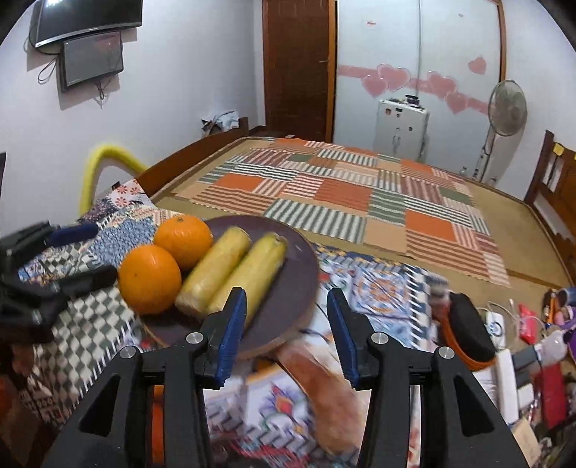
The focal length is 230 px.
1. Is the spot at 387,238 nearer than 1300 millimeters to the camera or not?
Yes.
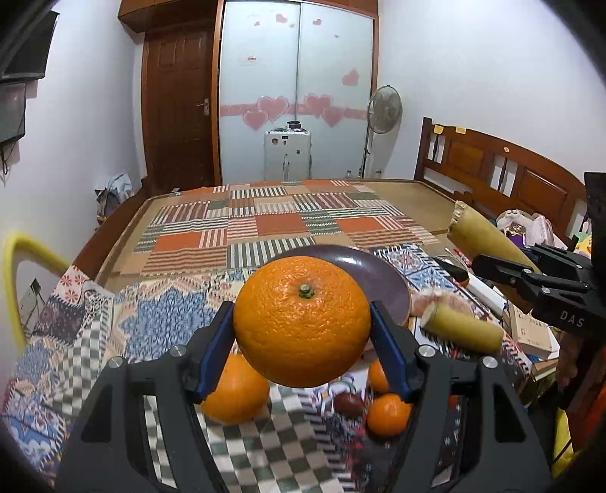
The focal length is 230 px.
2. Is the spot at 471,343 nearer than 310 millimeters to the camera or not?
Yes.
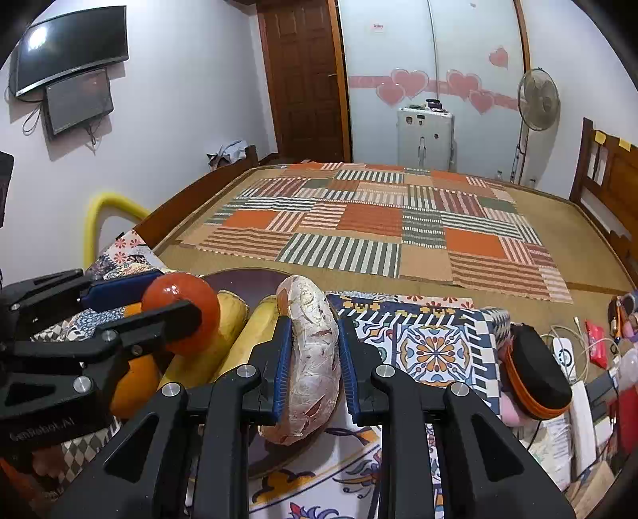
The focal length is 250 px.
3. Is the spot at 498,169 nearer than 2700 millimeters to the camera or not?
Yes.
